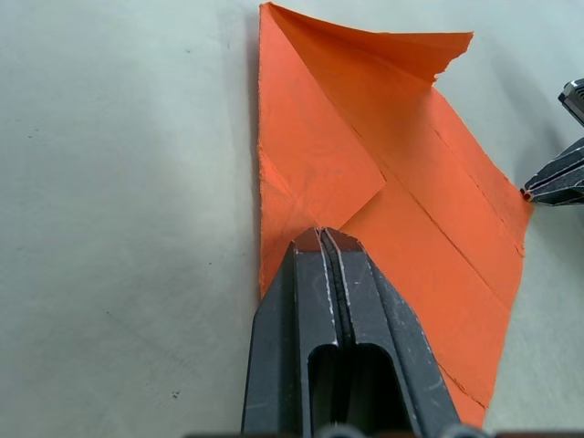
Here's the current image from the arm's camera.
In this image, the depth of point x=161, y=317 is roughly 0.079 m.
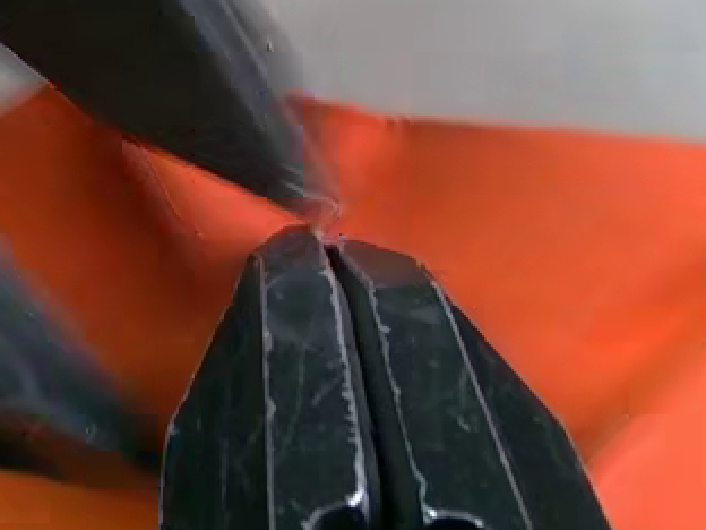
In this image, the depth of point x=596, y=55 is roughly 0.139 m.
